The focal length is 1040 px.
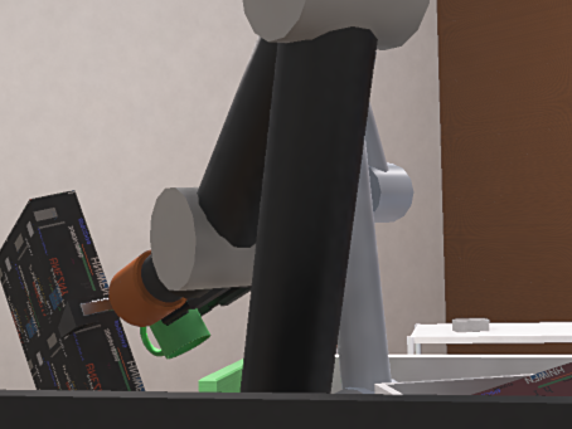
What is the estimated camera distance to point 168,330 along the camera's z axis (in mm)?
1391

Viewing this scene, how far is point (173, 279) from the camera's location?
937 millimetres

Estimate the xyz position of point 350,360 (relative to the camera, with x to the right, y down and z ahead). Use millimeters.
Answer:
(77, 174, 1230)

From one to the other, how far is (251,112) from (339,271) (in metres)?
0.144

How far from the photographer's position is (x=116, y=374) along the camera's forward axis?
1.103 metres

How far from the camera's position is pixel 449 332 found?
8.933 ft

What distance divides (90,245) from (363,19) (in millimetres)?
528

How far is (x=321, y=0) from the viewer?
2.288ft

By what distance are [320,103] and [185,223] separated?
228mm

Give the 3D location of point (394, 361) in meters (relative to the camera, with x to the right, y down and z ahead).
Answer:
(0.167, 0.227, 1.589)

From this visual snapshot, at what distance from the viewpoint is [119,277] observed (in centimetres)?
105.6

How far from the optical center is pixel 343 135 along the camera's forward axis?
0.745m

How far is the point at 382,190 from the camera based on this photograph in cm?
128.4

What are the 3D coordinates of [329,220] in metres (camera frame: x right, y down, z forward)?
(0.032, 0.005, 0.757)

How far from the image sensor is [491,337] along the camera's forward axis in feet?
8.596
